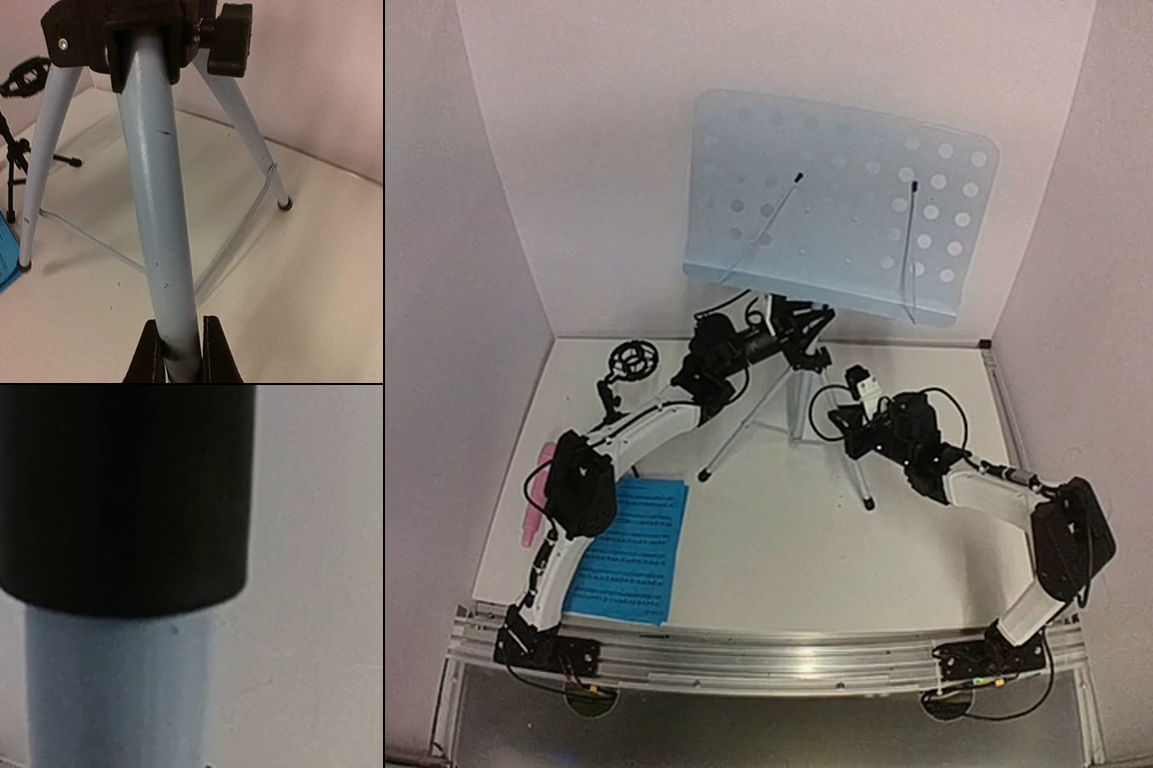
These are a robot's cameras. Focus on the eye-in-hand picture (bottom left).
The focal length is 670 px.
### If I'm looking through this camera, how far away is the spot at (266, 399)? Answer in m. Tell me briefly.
Around 0.552 m.

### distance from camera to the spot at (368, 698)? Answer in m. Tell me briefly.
Looks like 0.604 m.

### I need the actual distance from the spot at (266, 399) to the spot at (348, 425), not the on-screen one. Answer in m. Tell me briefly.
Roughly 0.074 m.

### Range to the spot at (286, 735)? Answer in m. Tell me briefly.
Approximately 0.635 m.

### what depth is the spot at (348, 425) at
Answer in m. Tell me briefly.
Estimated at 0.542 m.

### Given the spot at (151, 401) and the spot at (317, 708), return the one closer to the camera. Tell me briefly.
That would be the spot at (151, 401).

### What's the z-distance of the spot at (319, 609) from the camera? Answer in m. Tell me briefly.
The spot at (319, 609) sits about 0.592 m away.

